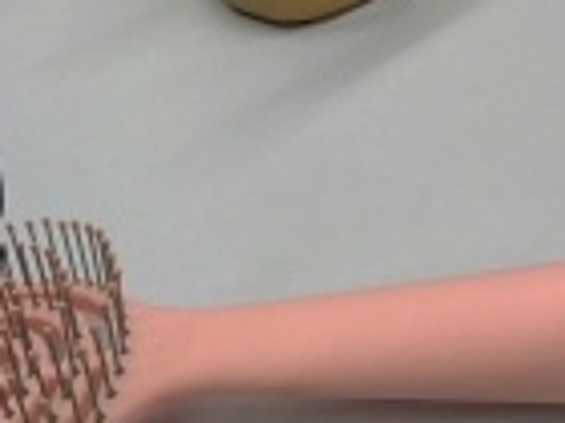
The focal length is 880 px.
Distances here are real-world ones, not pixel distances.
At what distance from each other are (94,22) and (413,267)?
17.5 cm

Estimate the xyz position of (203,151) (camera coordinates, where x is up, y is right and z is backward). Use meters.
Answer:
(0.018, -0.023, -0.261)

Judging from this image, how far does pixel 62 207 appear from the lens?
0.808 feet

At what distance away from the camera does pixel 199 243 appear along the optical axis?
9.05 inches

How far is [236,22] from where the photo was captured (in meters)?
0.319

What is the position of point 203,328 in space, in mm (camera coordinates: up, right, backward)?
(-23, -16, -180)

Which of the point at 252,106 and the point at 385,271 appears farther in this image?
the point at 252,106

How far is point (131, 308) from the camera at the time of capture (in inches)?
7.46

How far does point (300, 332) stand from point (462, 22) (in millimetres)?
169

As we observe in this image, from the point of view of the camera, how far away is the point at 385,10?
31.5 centimetres

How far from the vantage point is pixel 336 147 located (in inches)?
10.08

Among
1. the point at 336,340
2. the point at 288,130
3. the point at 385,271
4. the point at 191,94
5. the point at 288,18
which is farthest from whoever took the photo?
the point at 288,18

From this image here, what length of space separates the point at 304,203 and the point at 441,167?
0.040 meters

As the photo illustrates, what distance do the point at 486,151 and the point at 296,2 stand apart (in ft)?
0.302

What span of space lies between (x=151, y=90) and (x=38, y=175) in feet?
0.163

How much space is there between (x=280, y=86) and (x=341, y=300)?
4.71 inches

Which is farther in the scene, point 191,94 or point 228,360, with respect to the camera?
point 191,94

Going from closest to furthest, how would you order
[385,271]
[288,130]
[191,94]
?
[385,271]
[288,130]
[191,94]

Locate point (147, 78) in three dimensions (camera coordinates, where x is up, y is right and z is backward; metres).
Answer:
(0.045, -0.045, -0.293)

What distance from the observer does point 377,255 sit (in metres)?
0.221

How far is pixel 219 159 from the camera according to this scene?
257 mm

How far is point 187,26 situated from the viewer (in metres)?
0.319

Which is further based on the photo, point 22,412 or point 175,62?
point 175,62
